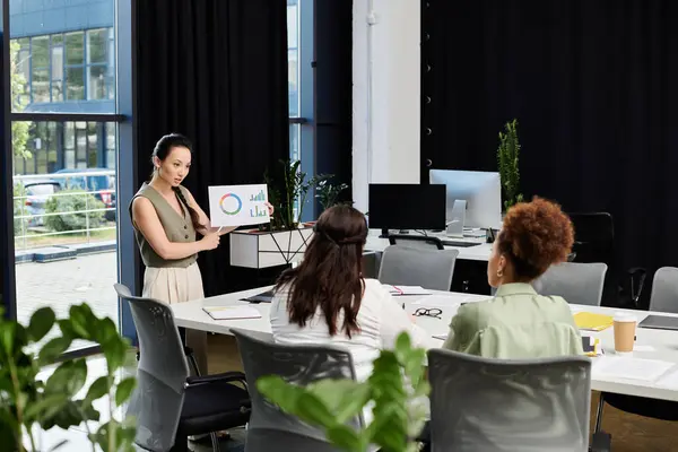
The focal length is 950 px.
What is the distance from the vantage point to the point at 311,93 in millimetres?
8070

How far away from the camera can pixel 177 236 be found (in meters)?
4.55

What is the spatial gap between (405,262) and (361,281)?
6.58 feet

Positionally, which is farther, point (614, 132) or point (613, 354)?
point (614, 132)

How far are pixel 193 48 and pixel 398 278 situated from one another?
270 cm

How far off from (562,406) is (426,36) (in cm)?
624

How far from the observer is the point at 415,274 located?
4.99 m

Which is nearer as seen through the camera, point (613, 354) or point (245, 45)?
point (613, 354)

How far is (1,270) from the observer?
18.9 feet

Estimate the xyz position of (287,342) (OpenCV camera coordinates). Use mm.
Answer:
(-164, 373, 3012)

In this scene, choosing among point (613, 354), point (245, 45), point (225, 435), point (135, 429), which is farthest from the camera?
point (245, 45)

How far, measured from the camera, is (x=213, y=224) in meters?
4.89

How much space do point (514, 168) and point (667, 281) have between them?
328 centimetres

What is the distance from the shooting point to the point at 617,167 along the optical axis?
24.5ft

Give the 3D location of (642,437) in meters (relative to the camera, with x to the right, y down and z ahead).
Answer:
(1.48, 1.03, 4.62)

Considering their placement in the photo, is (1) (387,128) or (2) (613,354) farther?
(1) (387,128)

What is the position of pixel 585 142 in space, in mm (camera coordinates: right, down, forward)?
(1986, -668, 7605)

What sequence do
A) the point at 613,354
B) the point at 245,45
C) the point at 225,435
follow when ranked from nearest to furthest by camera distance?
the point at 613,354, the point at 225,435, the point at 245,45

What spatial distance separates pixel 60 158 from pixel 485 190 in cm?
284

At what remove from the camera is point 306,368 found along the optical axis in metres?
2.68

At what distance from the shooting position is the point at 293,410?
45 centimetres

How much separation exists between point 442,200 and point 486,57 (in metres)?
2.14

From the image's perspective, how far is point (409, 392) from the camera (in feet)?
1.68
